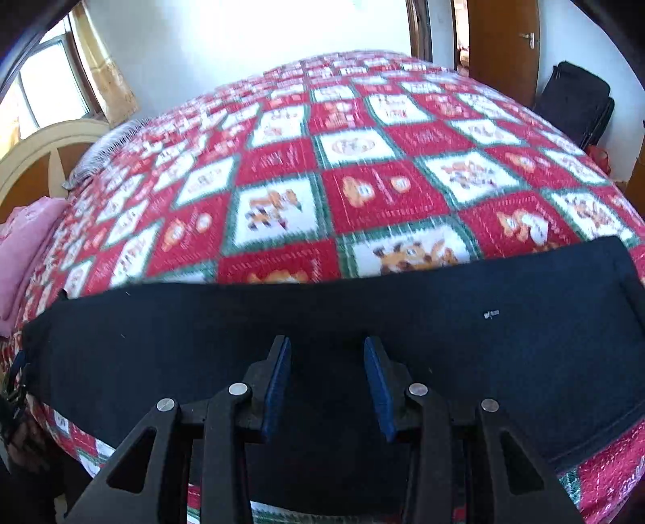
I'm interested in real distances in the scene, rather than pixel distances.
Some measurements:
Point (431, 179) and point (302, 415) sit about 0.213 m from each other.
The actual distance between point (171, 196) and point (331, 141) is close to 0.233 m.
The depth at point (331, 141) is 0.278 m.
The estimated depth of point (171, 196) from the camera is 0.291 m.
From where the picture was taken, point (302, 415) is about 0.112 m away.
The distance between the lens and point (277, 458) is 0.099 m.
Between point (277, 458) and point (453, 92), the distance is 0.614 m.
